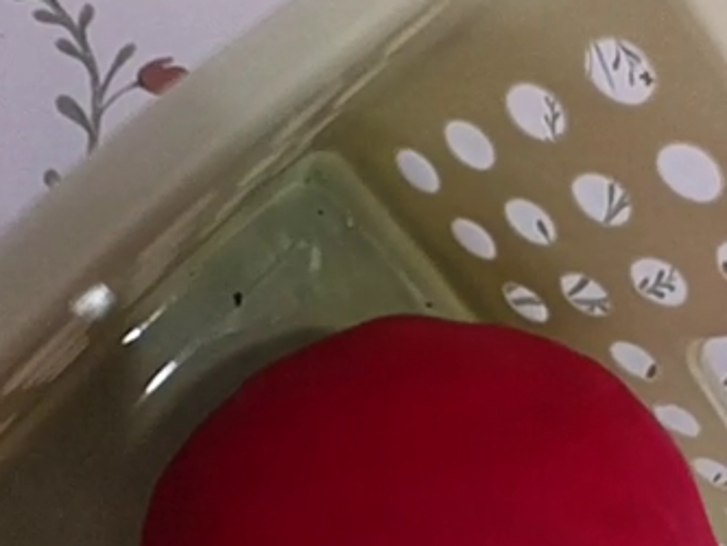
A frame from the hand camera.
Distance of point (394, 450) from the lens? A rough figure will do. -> The depth is 7 centimetres.
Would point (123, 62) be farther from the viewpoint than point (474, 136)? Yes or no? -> Yes
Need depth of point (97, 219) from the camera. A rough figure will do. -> Close to 4 centimetres.
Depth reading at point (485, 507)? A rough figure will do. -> It's roughly 7 centimetres from the lens.
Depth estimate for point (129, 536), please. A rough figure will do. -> That's 12 centimetres.
